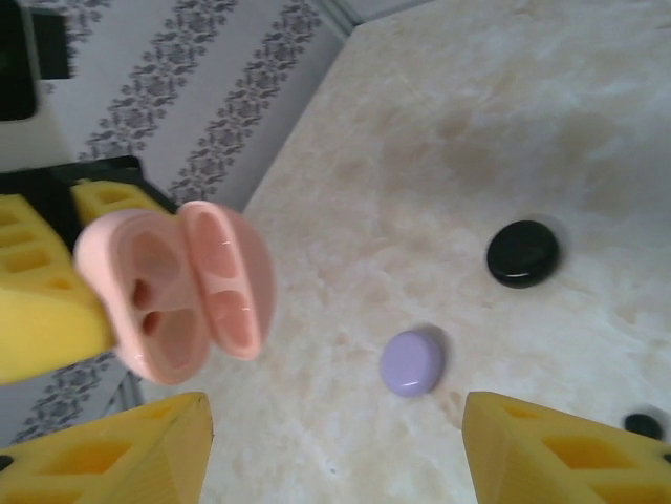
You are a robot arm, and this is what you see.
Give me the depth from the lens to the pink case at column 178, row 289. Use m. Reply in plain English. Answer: Measured from the camera, the pink case at column 178, row 289 is 0.111 m away.
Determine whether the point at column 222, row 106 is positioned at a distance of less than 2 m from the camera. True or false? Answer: true
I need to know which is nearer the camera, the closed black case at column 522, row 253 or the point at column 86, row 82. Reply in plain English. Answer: Comparing the closed black case at column 522, row 253 and the point at column 86, row 82, the smaller distance from the camera belongs to the closed black case at column 522, row 253.
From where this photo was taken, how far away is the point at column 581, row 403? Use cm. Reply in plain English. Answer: The estimated depth of the point at column 581, row 403 from the camera is 23.0 cm.
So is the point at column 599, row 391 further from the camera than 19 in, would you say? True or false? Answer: false
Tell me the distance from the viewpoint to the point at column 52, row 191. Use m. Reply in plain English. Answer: From the lens, the point at column 52, row 191 is about 0.156 m away.
